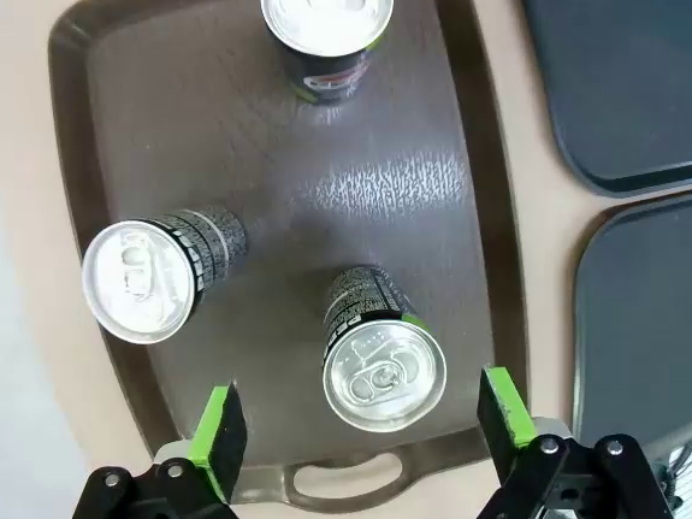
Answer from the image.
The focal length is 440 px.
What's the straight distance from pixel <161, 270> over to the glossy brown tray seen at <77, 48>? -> Approximately 209 mm
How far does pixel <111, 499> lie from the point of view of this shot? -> Approximately 87 mm
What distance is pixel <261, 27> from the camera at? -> Approximately 256 mm
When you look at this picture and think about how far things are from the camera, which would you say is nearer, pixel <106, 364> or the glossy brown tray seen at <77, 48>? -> The glossy brown tray seen at <77, 48>
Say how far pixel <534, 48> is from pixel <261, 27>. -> Approximately 191 mm
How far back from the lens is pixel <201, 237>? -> Approximately 192 mm
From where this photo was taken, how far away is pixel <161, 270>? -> Approximately 166 mm
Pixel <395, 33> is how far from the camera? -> Approximately 261 mm
